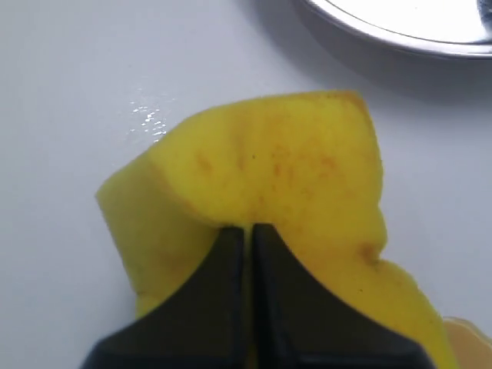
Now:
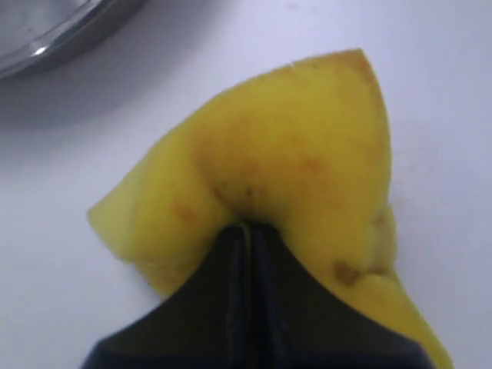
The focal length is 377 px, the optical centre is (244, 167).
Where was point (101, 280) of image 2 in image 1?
[488, 269]
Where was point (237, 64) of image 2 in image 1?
out of view
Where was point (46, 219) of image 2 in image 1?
[442, 202]
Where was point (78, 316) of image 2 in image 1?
[462, 289]
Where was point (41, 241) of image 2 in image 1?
[435, 218]
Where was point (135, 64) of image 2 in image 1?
out of view
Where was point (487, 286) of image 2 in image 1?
out of view
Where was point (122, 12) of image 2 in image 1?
out of view
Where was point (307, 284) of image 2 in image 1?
on the gripper
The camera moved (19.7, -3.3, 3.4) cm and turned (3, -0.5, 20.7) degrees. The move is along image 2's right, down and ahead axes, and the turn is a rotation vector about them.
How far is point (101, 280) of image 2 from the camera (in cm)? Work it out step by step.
Match in image 1: (488, 269)
Lens distortion: small
With the camera's turn undone = (488, 269) rotated by (-3, 0.5, -20.7) degrees = (519, 195)
Disparity in x = 519 - 101 = 418 px
Pixels from centre = 519 - 244 = 275 px
Depth = (focal length × move right - pixels from centre × move ahead) / disparity = (377 × 19.7 - 275 × 3.4) / 418 = (7426.9 - 935) / 418 = 6491.9 / 418 = 15.5 cm
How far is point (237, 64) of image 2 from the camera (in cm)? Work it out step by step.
Match in image 1: out of view, so can't triangulate
Depth ≈ 16.2 cm
